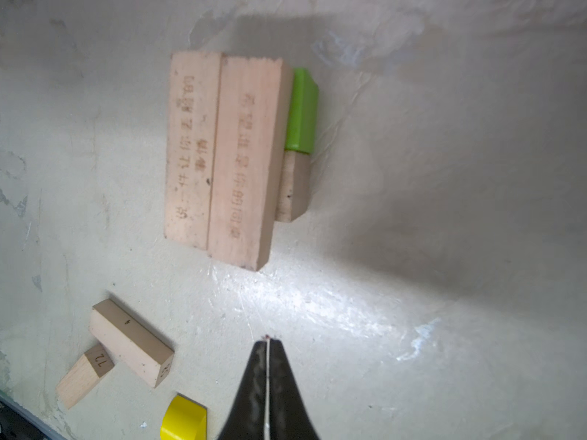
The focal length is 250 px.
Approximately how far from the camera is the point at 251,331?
0.159 metres

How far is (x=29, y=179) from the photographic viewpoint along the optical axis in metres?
0.202

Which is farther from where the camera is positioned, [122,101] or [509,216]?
[122,101]

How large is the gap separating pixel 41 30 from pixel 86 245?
0.160 meters

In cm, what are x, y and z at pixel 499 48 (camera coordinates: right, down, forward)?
(7.9, -6.2, 10.4)

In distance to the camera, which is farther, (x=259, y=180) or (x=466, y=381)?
(x=466, y=381)

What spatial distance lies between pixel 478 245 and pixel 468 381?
0.062 metres

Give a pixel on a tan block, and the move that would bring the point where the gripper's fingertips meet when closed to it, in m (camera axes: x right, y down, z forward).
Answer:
(294, 186), offset (0.011, -0.063, 0.015)

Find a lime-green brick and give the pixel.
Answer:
[301,110]

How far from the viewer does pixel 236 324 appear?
0.162m

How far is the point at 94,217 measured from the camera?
18.5cm

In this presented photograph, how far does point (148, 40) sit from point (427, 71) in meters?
0.158

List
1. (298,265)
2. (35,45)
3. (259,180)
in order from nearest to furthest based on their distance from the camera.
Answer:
(259,180) → (298,265) → (35,45)

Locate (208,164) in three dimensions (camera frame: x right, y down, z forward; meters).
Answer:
(-0.035, -0.022, 0.099)

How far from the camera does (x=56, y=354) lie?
0.769 ft

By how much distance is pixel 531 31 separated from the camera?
0.331 feet

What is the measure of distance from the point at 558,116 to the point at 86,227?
0.946 feet

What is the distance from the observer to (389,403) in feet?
0.464

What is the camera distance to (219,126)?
0.095 m
